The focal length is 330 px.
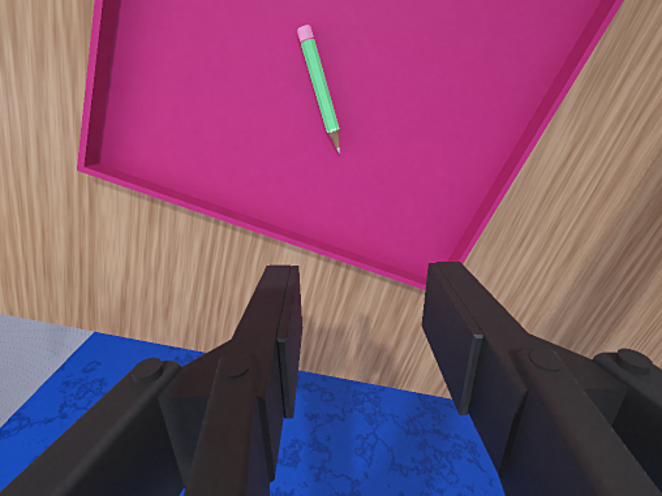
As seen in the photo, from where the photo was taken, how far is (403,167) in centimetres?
25.6

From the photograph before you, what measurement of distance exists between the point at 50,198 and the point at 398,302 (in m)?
0.309

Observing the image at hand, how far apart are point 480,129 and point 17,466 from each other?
0.622 meters

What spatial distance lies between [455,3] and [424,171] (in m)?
0.112

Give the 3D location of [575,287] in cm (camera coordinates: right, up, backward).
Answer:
(22.9, -3.6, -31.2)

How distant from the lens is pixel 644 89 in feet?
0.788

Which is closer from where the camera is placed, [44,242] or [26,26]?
[26,26]

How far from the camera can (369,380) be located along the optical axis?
0.354m

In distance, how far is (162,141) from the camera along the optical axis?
243 millimetres

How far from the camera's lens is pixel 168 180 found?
0.255 metres

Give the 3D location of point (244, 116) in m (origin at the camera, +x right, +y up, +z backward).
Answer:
(-0.064, 0.097, -0.237)

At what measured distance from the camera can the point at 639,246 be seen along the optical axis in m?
0.295

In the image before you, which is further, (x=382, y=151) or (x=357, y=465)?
(x=357, y=465)

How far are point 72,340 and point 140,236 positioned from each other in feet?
4.351

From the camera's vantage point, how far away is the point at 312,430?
1.801 feet

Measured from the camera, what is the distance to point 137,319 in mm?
313
